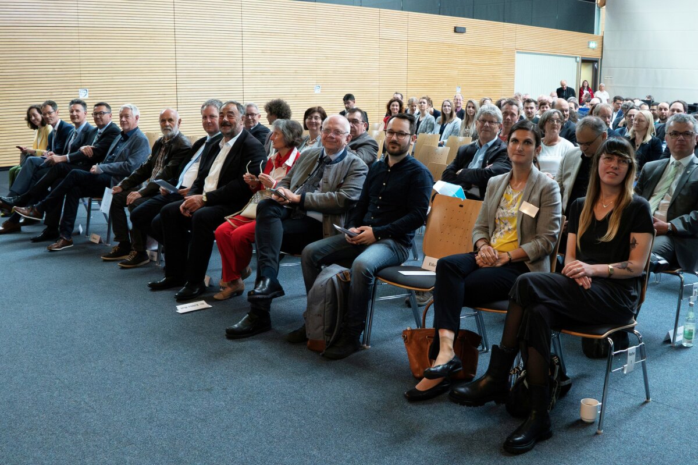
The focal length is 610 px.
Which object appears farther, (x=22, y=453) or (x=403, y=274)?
(x=403, y=274)

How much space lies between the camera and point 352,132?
4.99m

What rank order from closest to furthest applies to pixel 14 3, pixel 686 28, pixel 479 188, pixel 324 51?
pixel 479 188 → pixel 14 3 → pixel 324 51 → pixel 686 28

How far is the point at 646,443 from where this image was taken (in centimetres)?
235

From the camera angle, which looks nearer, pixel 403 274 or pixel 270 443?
pixel 270 443

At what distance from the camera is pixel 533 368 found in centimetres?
240

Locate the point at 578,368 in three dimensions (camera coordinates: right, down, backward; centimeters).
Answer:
(116, 69, -307)

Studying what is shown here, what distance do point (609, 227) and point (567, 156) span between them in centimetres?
161

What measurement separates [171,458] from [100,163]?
4.31 meters

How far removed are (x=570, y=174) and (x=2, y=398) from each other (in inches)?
136

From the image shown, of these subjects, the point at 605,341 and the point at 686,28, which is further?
the point at 686,28

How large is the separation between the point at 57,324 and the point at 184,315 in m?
0.76

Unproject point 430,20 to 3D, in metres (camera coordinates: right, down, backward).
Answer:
(1.94, -5.05, -14.45)

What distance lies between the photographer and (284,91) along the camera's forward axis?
40.5 feet

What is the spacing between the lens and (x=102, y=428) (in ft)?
8.25

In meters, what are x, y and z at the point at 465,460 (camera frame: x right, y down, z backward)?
(0.43, 0.85, -2.25)

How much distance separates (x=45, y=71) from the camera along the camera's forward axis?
9961 millimetres

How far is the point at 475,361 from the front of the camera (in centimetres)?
289

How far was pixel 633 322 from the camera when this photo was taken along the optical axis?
257 centimetres

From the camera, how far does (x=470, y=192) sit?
4348 millimetres

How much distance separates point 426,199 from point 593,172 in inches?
39.6

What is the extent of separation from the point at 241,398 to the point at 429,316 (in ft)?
5.01

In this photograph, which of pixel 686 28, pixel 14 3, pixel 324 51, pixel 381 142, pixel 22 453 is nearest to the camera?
pixel 22 453
